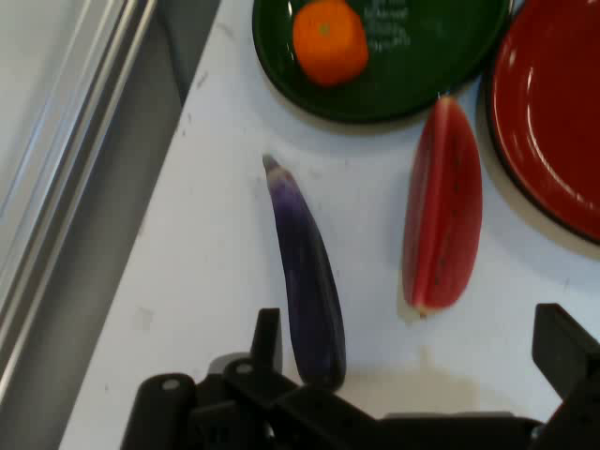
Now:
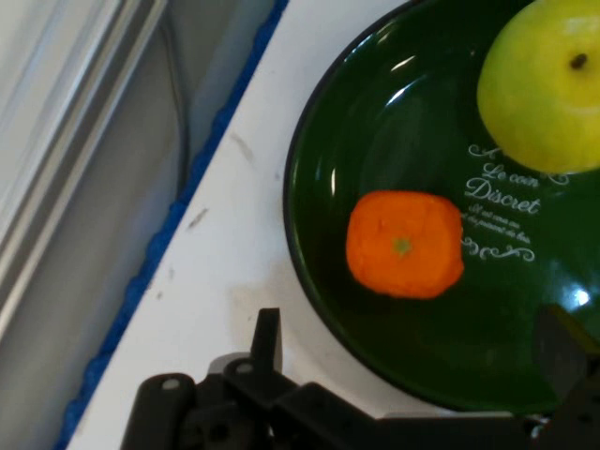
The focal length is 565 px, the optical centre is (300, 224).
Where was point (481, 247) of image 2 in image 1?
[378, 43]
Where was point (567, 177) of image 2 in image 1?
out of view
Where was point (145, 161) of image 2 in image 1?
[160, 132]
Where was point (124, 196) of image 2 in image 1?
[146, 158]
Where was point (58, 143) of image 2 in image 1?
[103, 67]
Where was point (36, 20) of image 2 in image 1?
out of view
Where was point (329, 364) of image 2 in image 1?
[299, 139]
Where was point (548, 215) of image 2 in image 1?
[414, 13]
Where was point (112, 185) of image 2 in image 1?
[137, 145]
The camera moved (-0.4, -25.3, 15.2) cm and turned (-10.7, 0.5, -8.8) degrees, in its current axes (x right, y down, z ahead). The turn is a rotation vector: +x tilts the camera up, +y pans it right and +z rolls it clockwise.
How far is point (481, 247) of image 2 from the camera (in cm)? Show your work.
Match in image 1: (378, 43)
Lens distortion: small
With the camera's turn undone = (378, 43) rotated by (10.7, -0.5, 8.8) degrees = (416, -66)
Shift in y = -66 - 247 = -313 px
Pixels from centre = -66 - 224 = -290 px
Depth = (focal length * move down - pixels from centre * move ahead) / shift = (565 * (-25.3) - (-290) * 15.2) / (-313) = (-14294.5 - (-4408)) / (-313) = -9886.5 / (-313) = 31.6 cm
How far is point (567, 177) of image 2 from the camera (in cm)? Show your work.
Match in image 1: out of view, so can't triangulate
Depth by eye: about 30.7 cm
